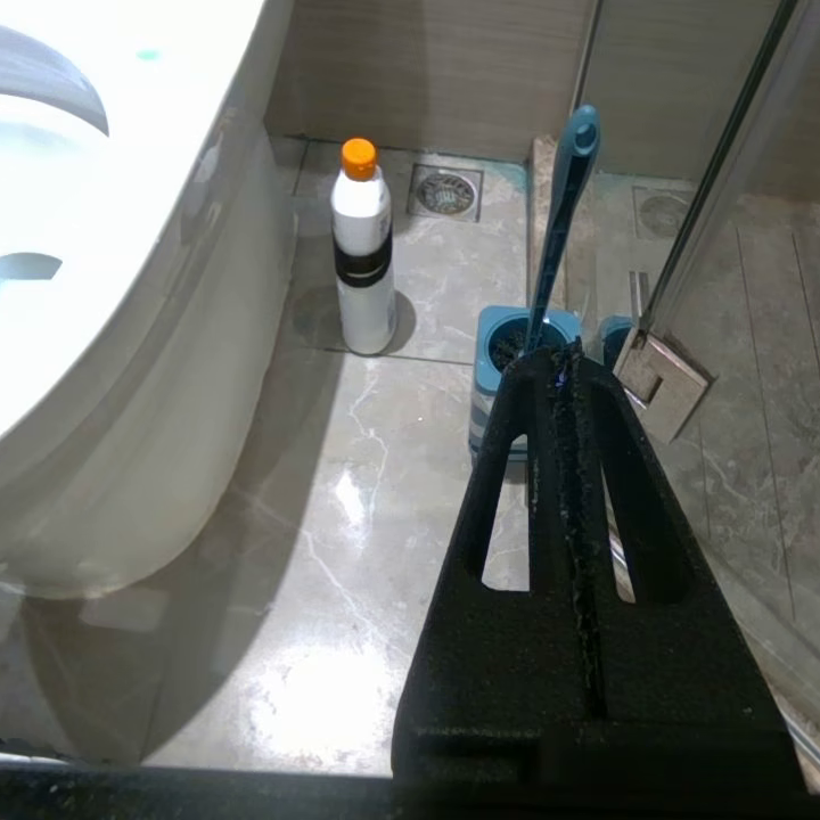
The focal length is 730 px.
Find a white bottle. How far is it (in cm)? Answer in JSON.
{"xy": [362, 195], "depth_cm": 71.9}
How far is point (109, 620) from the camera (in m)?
0.735
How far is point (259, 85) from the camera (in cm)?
57.7
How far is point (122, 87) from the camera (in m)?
0.516
